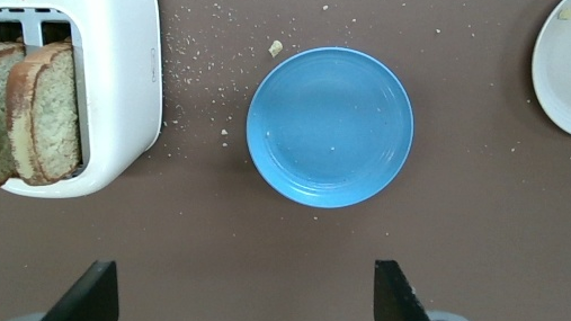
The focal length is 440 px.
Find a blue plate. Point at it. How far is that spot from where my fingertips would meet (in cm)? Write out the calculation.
Where the fingertips would meet: at (247, 270), depth ≈ 16.4 cm
Blue plate: at (331, 125), depth ≈ 53.8 cm
Ahead = object depth − fingertip depth = 53.8 − 16.4 = 37.4 cm
Right of the fingertips ≈ 8.0 cm
Down from the fingertips ≈ -3.7 cm
Total distance = √(ahead² + right² + down²) = √(37.4² + 8.0² + (-3.7)²) = 38.4 cm
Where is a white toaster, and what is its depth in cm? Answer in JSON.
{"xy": [119, 56], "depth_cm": 38.9}
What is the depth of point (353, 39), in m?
0.520
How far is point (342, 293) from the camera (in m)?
0.597
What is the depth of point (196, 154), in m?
0.554
